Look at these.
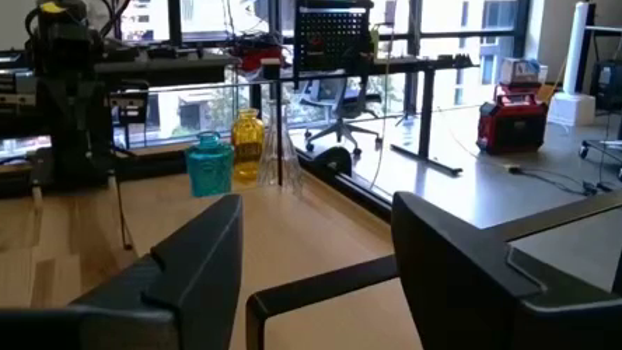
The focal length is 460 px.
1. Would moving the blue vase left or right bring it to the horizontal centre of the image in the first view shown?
right
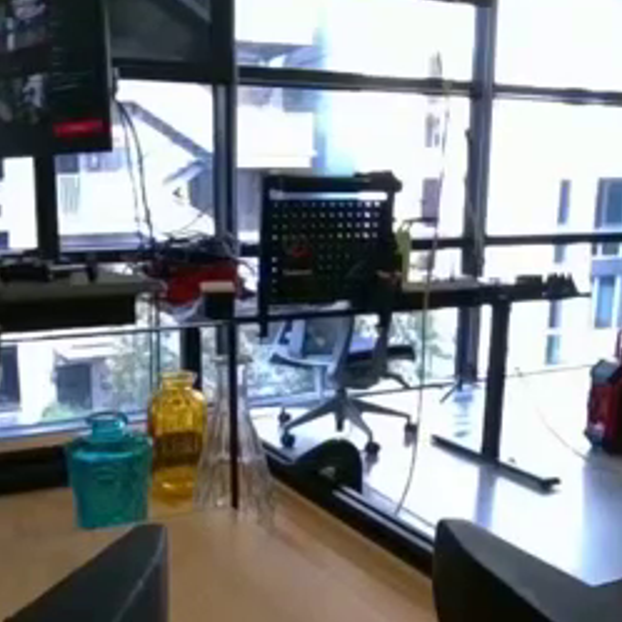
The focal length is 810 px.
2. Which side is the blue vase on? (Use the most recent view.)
left
